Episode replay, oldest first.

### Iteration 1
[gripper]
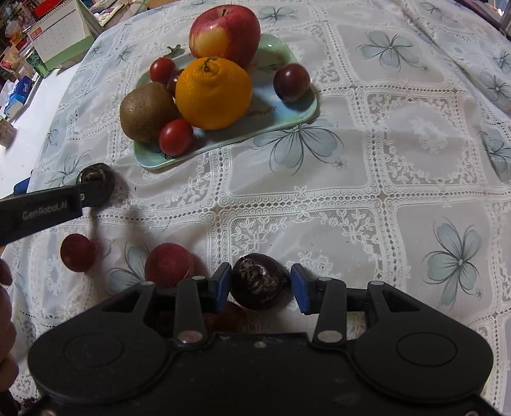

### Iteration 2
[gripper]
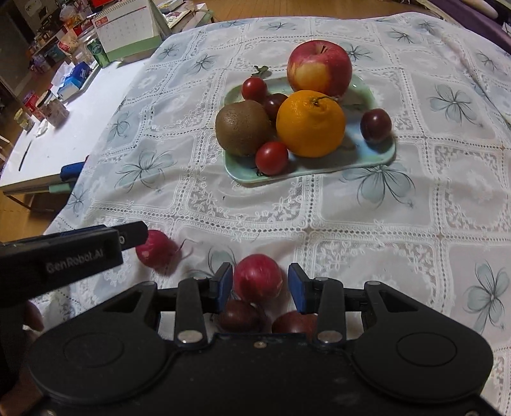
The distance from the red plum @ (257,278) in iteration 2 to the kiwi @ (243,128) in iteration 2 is 5.5 inches.
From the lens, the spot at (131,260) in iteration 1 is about 7.1 inches away.
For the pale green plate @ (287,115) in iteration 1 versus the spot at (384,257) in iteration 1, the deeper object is the pale green plate @ (287,115) in iteration 1.
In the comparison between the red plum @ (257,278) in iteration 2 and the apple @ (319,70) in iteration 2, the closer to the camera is the red plum.
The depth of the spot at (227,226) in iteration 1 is 7.3 inches.
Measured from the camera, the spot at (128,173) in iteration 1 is 8.2 inches away.
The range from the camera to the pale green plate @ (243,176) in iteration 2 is 9.6 inches.
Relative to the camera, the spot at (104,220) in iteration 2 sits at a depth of 9.5 inches.
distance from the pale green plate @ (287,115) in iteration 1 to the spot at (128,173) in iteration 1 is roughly 6.5 inches
